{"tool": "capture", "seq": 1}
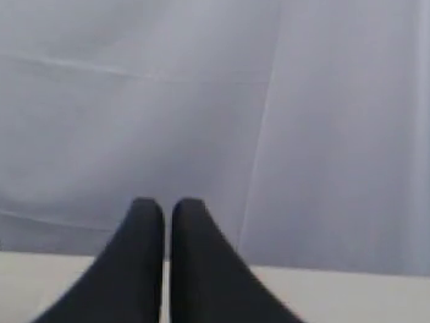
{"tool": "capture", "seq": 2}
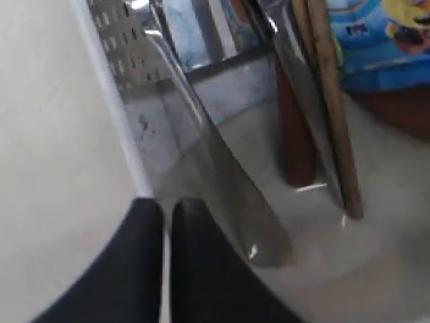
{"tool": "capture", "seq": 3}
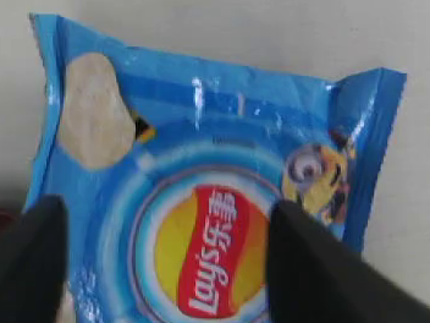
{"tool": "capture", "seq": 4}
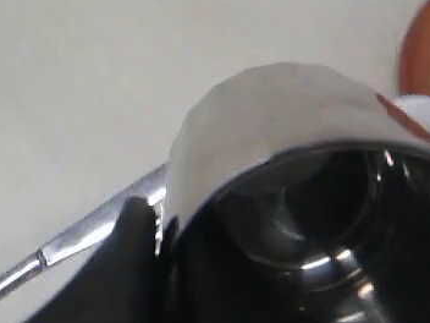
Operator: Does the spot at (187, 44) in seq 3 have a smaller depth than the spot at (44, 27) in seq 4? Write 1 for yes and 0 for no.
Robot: 1
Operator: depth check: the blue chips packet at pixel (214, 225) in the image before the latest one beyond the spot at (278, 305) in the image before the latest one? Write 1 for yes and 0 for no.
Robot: 1
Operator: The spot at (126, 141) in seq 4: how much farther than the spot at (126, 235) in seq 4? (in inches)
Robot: approximately 9.7 inches
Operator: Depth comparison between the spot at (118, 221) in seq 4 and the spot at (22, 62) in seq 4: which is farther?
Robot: the spot at (22, 62) in seq 4
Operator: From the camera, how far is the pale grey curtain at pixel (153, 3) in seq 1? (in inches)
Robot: approximately 36.5 inches
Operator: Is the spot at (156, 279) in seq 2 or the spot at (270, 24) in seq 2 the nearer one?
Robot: the spot at (156, 279) in seq 2
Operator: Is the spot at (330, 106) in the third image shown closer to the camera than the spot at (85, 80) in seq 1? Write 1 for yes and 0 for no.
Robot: 1
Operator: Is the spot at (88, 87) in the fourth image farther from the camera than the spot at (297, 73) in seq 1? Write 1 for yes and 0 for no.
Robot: 0
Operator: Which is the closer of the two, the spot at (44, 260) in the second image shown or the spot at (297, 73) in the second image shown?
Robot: the spot at (297, 73) in the second image shown
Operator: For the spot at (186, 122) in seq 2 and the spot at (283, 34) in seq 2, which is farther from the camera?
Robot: the spot at (186, 122) in seq 2
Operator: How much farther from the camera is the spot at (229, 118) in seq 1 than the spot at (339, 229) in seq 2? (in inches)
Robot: 28.0 inches
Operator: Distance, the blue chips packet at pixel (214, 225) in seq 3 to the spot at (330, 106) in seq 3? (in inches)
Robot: approximately 2.3 inches
